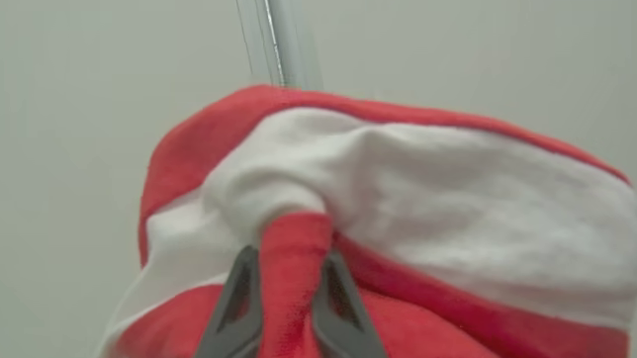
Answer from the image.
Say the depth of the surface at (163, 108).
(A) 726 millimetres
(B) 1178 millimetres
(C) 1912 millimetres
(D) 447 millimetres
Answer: D
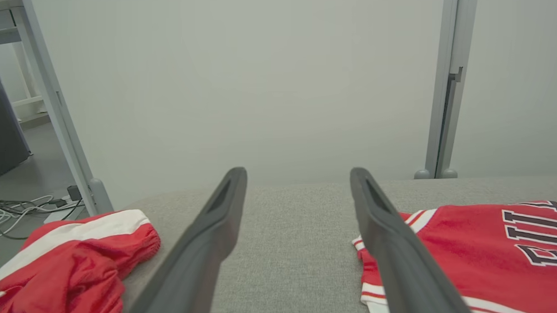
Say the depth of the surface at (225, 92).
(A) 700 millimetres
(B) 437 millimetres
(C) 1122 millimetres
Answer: A
